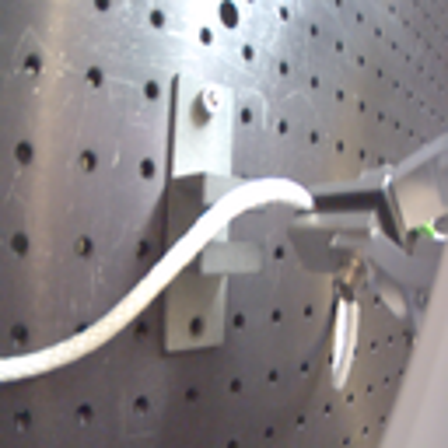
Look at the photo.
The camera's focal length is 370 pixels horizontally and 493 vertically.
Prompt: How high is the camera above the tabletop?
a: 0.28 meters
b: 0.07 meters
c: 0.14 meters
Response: c

